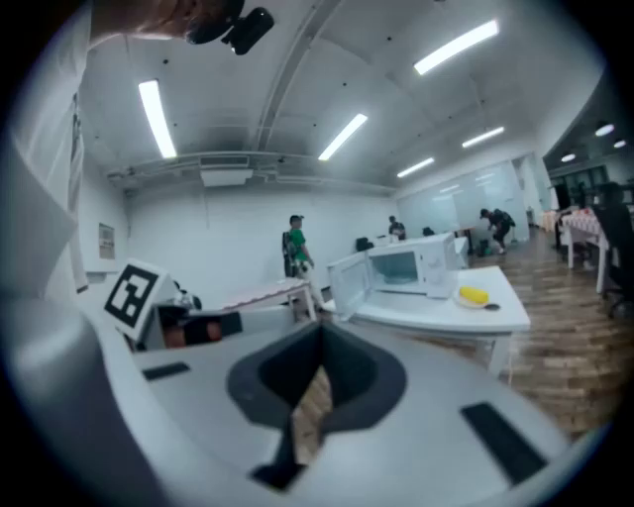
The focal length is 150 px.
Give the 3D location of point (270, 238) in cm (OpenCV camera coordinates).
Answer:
(-111.8, -25.9, 328.4)

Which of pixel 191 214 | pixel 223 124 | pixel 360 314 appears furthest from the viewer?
pixel 191 214

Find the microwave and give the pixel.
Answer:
(411, 267)

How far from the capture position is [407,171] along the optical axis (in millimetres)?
4065

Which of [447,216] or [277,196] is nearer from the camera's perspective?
[277,196]

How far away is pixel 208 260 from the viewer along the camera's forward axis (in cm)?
259.4

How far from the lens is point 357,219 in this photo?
4.586 meters

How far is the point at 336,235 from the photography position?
13.479ft

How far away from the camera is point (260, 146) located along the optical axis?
278.3cm

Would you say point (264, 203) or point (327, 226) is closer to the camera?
point (264, 203)

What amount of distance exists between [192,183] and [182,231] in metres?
1.101

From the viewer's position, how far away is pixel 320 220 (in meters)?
3.955

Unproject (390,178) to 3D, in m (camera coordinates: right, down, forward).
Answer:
(2.935, -2.949, 5.531)

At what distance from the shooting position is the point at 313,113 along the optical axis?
232.4cm

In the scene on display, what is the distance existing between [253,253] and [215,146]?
2.434m

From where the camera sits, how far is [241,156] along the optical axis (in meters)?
2.300

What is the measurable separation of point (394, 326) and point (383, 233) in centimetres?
507.5

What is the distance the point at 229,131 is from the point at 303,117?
1.459 meters
